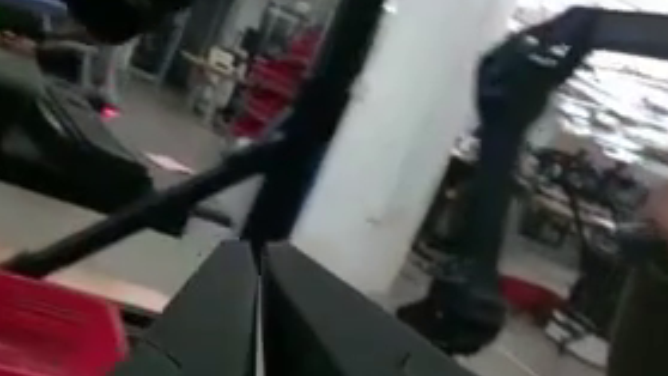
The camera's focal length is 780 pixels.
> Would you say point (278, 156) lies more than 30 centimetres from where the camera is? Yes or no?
yes
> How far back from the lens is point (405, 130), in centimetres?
about 334.9 centimetres
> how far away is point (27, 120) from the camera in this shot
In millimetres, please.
about 1030 millimetres
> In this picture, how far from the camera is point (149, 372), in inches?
about 2.6 inches
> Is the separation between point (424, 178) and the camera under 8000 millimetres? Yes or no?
yes
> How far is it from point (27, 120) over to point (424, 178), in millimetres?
about 2503 millimetres
